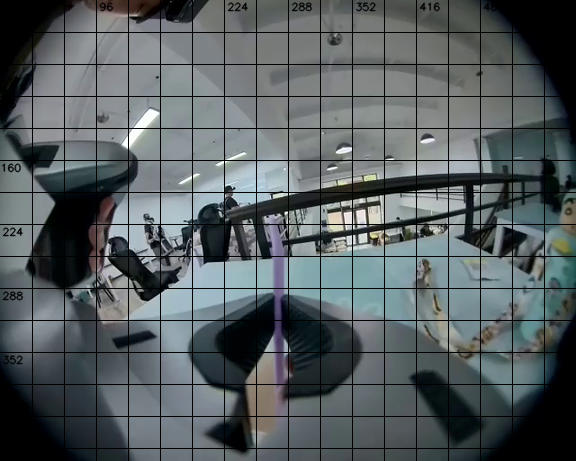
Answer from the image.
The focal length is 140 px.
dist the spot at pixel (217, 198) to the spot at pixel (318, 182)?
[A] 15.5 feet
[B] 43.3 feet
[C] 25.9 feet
A

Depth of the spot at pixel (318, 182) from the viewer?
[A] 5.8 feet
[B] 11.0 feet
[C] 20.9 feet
C

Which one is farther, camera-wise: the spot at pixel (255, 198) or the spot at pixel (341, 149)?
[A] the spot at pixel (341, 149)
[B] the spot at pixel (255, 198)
B

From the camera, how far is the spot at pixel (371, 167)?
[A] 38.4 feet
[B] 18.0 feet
B

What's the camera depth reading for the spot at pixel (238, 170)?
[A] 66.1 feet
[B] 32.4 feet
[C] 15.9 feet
C

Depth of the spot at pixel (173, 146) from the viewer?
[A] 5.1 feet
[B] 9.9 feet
B

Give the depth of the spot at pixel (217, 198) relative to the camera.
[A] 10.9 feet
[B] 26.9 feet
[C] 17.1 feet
C

